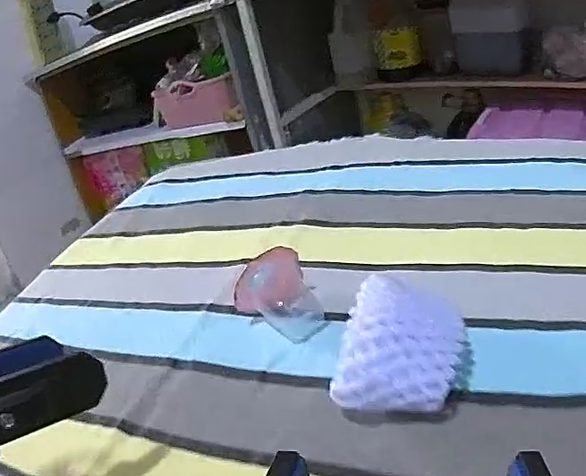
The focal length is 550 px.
[request] Work out how far point [401, 164] is from the camera's viewpoint.
[reply] 47.0 cm
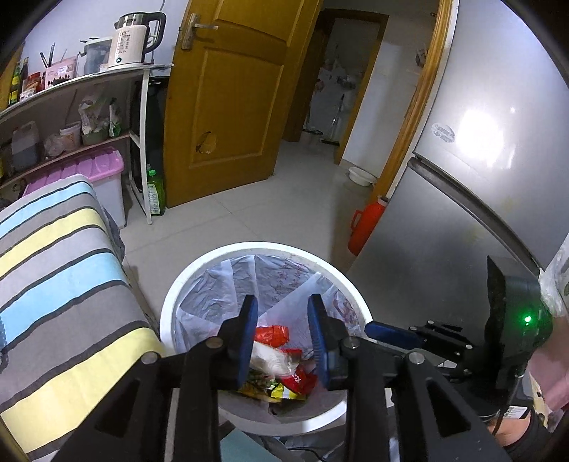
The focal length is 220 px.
[request] Work out how far point [317, 67] is from the camera's viewpoint.
[reply] 209.3 cm
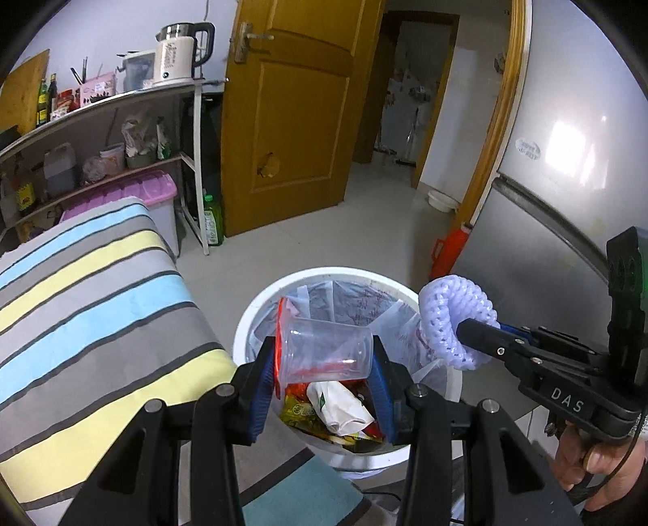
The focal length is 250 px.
[request] Work out how far point [388, 362] is from the camera's viewpoint.
[reply] 9.5 cm
